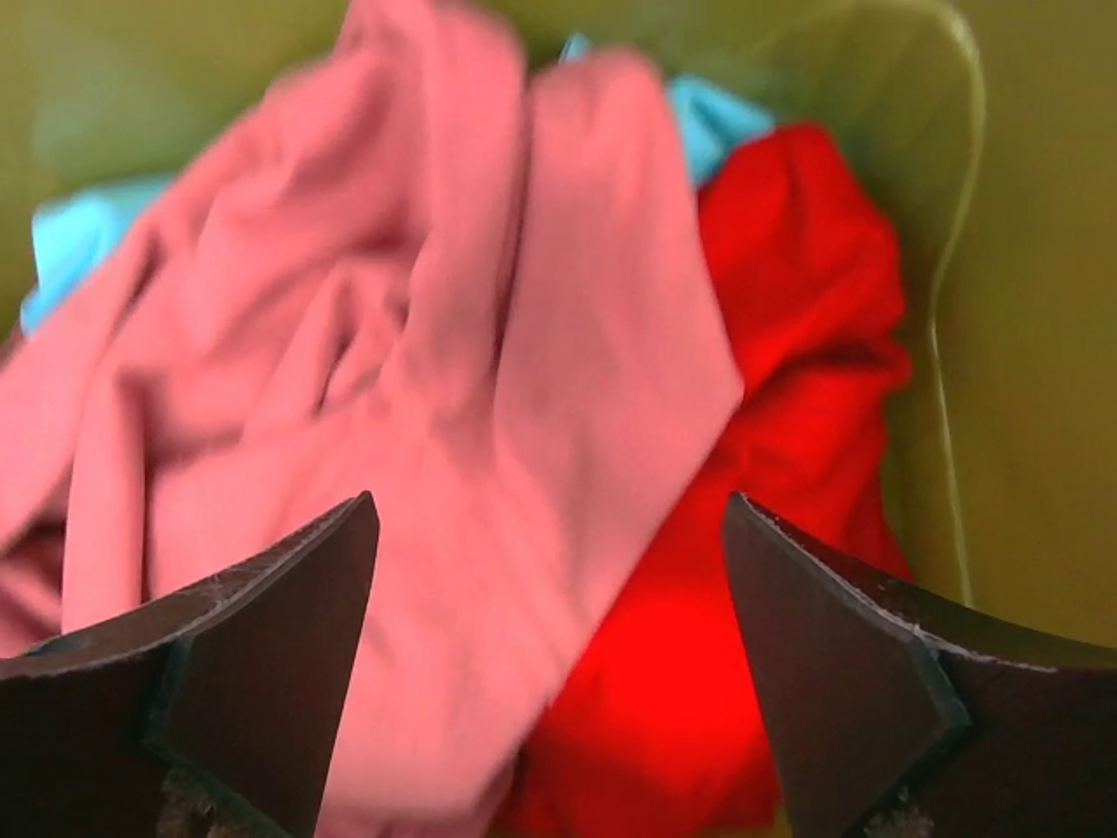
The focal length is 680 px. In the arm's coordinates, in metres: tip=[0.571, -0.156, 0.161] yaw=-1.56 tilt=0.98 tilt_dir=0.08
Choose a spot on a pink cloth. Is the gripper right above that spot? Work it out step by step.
Pink cloth: pixel (421, 288)
Spot straight below the gripper: (564, 511)
Error right in the image: about -0.031 m
Error up in the image: about 0.055 m
Image right, in the arm's axes = (cos(yaw), sin(yaw)) = (cos(-1.56), sin(-1.56)) = (0.011, -1.000)
Image up, in the arm's axes = (-sin(yaw), cos(yaw)) = (1.000, 0.011)
Move = error right * image right + error up * image up = -0.031 * (0.011, -1.000) + 0.055 * (1.000, 0.011) = (0.055, 0.032) m
Target = tip + move = (0.571, -0.156) + (0.055, 0.032) = (0.626, -0.124) m
Length of the move = sqrt(0.055^2 + 0.032^2) = 0.064 m
Lined up (within 0.02 m)? 0.064 >= 0.02, so no
